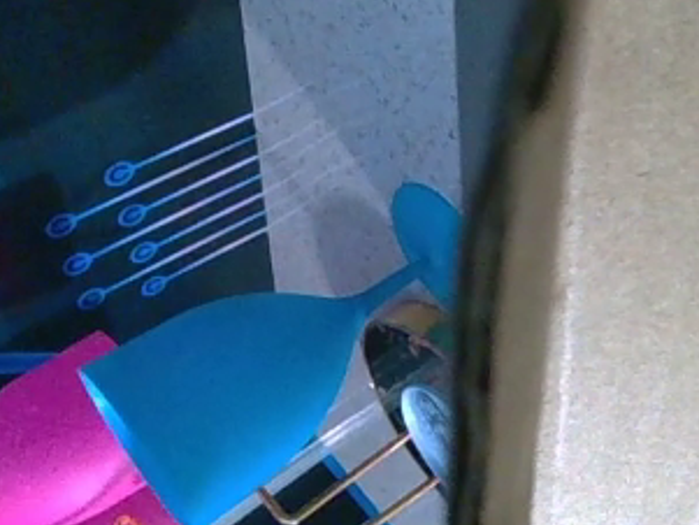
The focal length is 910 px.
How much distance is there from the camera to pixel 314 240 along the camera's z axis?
0.588m

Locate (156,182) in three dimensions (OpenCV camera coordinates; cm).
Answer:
(-11.0, -4.7, 55.5)

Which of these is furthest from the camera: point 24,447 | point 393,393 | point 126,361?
point 393,393

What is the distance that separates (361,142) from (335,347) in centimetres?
11.0

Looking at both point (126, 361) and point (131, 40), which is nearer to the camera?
point (126, 361)

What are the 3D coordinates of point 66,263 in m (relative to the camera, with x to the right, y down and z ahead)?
(-0.161, 0.001, 0.558)

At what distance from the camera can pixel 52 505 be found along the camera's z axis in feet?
1.496

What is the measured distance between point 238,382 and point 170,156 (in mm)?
211

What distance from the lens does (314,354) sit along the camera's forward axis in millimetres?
401

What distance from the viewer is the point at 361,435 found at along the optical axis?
731mm

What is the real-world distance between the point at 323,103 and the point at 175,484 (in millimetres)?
204

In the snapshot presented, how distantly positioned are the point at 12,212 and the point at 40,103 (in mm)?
68

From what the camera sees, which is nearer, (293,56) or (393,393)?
(293,56)

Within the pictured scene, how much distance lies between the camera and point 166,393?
370 mm

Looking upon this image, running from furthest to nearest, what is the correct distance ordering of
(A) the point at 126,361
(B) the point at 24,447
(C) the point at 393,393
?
(C) the point at 393,393 > (B) the point at 24,447 > (A) the point at 126,361

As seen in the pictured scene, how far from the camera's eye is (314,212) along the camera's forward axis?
564 millimetres

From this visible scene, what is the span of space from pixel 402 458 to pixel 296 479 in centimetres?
25.3

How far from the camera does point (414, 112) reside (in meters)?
0.399

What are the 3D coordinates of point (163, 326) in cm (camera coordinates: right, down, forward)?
(-7.5, 2.7, 39.3)

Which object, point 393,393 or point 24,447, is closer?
point 24,447

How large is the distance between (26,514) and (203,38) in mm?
253

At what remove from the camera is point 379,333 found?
1.691 feet

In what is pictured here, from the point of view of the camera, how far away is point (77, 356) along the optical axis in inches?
18.58
